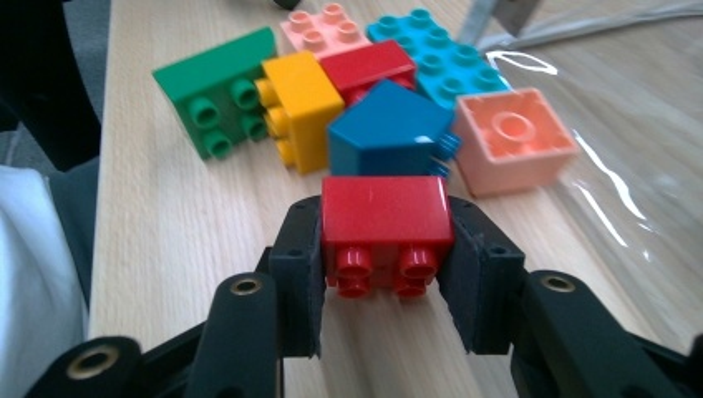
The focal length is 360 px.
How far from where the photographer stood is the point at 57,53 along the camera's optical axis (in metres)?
0.307

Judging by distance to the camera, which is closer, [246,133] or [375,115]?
[375,115]

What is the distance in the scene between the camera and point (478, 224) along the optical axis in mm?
77

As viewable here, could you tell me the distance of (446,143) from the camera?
0.114 metres

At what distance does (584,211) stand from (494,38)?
0.096 metres

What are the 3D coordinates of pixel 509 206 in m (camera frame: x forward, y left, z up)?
(0.133, -0.059, -0.003)

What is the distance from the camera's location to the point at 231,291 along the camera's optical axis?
0.063m

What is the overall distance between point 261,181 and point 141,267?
0.166ft

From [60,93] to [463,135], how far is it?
0.370 metres

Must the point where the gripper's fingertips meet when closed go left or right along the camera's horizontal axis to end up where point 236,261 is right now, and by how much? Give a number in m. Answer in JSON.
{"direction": "left", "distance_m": 0.048}

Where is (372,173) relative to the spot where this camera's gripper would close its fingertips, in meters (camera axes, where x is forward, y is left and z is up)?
(0.005, 0.002, 0.015)

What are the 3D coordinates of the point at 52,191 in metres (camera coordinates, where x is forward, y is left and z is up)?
(0.224, 0.187, 0.005)

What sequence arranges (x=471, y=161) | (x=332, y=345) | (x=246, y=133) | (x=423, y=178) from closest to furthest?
1. (x=423, y=178)
2. (x=332, y=345)
3. (x=471, y=161)
4. (x=246, y=133)

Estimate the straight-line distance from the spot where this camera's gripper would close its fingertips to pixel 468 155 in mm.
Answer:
44

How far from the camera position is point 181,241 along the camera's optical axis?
127 millimetres

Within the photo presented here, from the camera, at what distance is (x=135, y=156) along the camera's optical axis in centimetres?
14.8

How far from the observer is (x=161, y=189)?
0.139 metres

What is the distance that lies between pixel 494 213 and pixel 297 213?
80 millimetres

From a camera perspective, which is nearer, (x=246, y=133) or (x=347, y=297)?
(x=347, y=297)

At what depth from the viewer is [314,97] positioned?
12.1 cm

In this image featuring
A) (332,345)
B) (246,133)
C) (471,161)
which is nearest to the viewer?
(332,345)

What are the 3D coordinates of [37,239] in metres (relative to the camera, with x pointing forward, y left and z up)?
(0.183, 0.160, -0.021)

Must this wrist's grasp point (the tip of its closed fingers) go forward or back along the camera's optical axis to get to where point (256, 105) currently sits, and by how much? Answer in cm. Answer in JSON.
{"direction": "forward", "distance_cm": 2.4}

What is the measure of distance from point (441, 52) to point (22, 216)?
22.9 cm

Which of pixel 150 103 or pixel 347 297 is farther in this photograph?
pixel 150 103

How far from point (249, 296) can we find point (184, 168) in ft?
0.329

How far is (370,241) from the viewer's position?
7.6cm
